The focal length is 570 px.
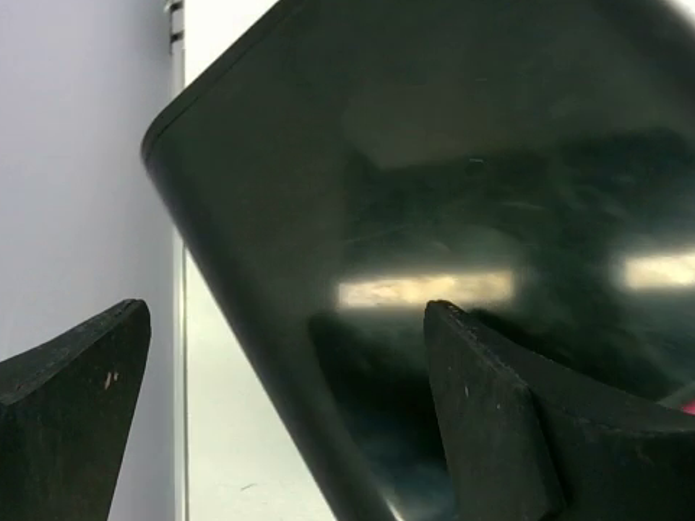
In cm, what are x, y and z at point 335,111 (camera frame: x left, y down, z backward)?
(0.4, -5.2, -19.7)

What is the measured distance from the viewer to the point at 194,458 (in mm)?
419

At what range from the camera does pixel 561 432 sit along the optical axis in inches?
2.84

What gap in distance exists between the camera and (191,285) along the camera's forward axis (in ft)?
1.425

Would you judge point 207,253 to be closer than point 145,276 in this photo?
Yes

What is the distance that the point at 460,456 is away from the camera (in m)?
0.118

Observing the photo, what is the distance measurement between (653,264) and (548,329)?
0.107 ft

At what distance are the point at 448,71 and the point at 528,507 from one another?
0.140 m

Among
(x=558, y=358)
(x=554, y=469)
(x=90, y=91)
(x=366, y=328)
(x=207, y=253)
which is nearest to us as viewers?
(x=554, y=469)

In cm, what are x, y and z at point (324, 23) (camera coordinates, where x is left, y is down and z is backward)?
(0.8, -8.6, -20.4)

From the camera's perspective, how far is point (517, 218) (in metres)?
0.173

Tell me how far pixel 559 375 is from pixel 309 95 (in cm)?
14.1

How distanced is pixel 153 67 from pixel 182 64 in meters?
0.031

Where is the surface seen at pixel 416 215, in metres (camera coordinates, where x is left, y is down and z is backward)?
(-0.022, -0.014, -0.184)

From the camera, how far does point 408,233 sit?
18.4 cm

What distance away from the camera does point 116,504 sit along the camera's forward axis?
0.407 metres

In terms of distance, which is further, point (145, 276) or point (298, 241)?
point (145, 276)

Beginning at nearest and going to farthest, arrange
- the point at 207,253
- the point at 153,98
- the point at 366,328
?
the point at 366,328
the point at 207,253
the point at 153,98

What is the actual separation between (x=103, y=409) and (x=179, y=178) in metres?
0.126

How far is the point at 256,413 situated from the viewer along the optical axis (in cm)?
40.5

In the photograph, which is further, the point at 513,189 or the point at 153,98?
the point at 153,98

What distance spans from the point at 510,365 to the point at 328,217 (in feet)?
0.353

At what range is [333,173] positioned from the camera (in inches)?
7.69
